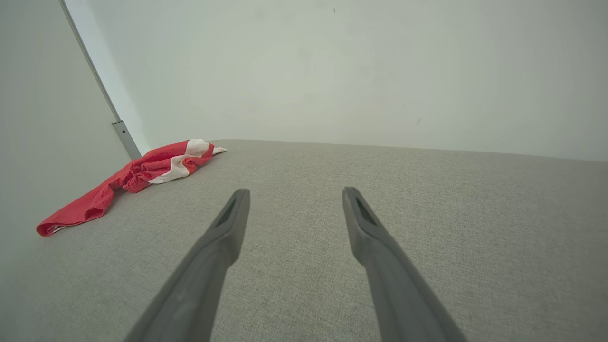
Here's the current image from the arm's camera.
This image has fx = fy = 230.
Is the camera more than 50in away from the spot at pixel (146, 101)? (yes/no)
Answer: no
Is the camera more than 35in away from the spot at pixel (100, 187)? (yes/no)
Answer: no
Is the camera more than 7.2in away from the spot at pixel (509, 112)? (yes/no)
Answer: yes
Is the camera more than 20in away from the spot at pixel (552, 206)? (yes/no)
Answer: no
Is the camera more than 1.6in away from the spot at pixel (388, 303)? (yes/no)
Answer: yes
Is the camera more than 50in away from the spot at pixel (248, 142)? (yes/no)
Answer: no
